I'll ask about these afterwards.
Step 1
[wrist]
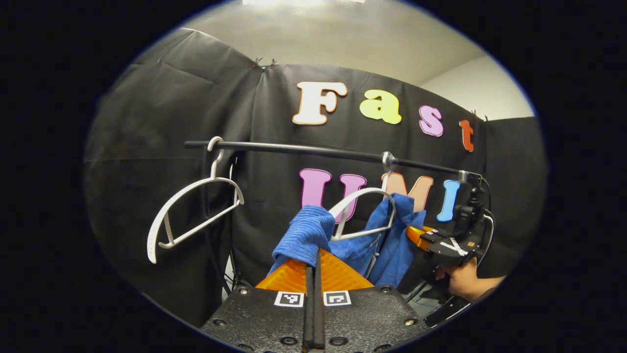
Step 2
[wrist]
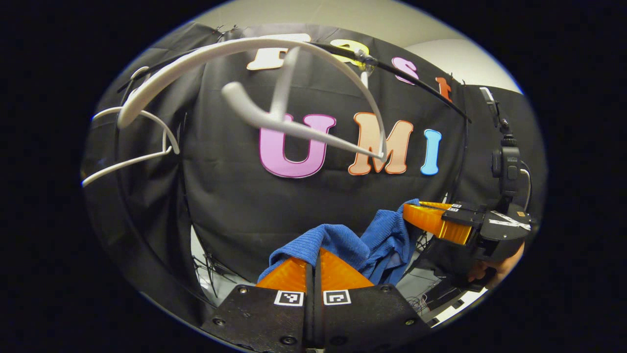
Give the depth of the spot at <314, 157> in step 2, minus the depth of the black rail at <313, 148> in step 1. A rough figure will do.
13 inches
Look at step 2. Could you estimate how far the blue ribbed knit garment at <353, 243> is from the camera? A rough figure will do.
6 inches
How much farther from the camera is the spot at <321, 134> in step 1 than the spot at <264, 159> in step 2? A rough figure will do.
6 inches
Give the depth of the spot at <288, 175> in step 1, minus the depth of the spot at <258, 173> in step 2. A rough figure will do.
6 inches
